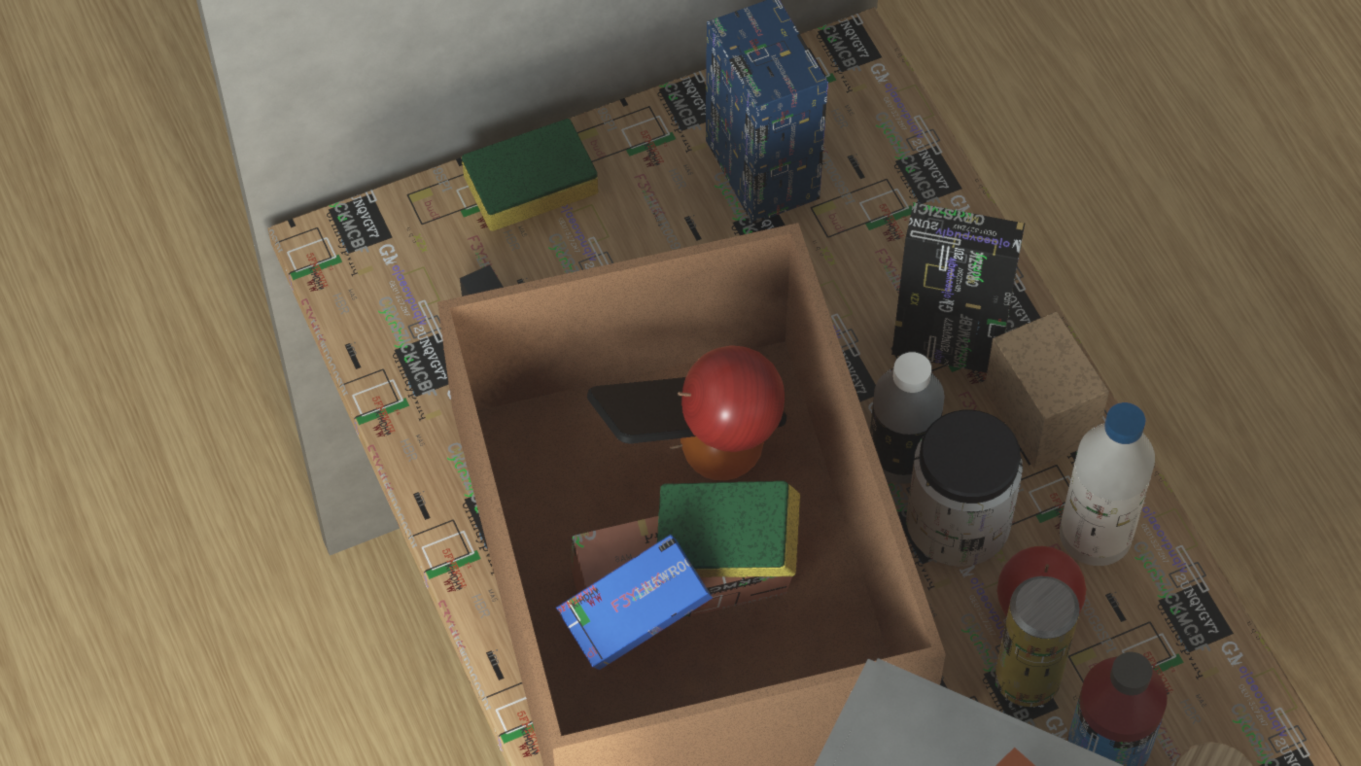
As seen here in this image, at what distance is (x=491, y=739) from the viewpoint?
9.762 feet

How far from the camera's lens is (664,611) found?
2.162 metres

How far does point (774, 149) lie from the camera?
244.2 cm

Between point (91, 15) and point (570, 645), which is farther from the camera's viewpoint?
point (91, 15)

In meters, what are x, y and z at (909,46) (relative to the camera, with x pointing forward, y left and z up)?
(3.439, -0.276, 0.405)

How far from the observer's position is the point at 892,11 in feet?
11.372

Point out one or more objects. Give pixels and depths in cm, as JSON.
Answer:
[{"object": "box", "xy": [765, 109], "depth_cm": 238.6}]

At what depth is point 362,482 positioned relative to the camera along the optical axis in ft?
9.806

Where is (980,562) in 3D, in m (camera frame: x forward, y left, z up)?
(2.347, -0.246, -0.147)

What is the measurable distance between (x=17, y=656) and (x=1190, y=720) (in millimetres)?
1335

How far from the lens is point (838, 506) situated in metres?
2.378

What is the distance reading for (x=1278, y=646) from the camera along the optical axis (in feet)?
9.936

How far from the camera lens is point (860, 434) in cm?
222.2

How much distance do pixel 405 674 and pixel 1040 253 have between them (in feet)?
2.893

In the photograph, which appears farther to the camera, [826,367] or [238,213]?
[238,213]

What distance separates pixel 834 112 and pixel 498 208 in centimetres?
32.6

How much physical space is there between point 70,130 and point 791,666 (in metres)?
1.444

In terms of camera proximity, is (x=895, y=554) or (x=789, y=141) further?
(x=789, y=141)
